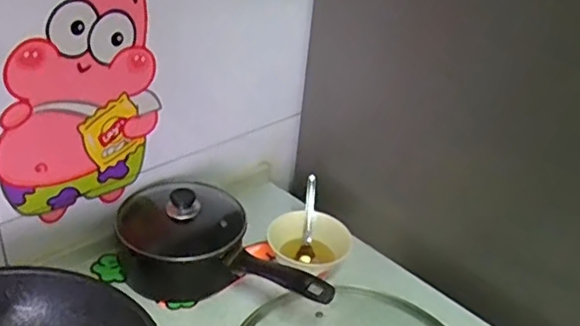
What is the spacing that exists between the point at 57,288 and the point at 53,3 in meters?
0.33

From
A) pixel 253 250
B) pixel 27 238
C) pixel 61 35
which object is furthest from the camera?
pixel 253 250

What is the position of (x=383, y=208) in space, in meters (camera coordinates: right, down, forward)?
(0.176, 0.085, 1.091)

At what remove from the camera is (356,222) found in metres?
1.15

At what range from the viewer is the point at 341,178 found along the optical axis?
1.09m

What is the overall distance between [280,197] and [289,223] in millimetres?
147

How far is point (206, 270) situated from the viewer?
79.8 centimetres

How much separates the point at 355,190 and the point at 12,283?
63.6 cm

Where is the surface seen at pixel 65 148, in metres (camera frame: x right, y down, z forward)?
(-0.303, -0.019, 0.783)

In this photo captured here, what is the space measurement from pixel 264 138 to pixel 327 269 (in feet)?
1.15

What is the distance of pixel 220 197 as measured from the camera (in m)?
0.88

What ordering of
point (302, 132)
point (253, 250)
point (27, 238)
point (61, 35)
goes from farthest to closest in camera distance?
point (302, 132)
point (253, 250)
point (27, 238)
point (61, 35)

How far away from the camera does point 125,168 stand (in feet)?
2.85

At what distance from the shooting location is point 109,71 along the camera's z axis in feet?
2.55

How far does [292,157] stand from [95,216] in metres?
0.39

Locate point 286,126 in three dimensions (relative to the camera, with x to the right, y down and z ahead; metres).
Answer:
(-0.007, -0.069, 1.088)

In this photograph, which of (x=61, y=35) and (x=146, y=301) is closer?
(x=61, y=35)

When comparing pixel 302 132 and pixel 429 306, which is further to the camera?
pixel 302 132

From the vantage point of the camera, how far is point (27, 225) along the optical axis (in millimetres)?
790

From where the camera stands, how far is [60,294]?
63.5 centimetres

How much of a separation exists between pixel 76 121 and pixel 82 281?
0.804 ft

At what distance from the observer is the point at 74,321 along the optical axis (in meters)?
0.63

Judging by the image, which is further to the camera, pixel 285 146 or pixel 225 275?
pixel 285 146
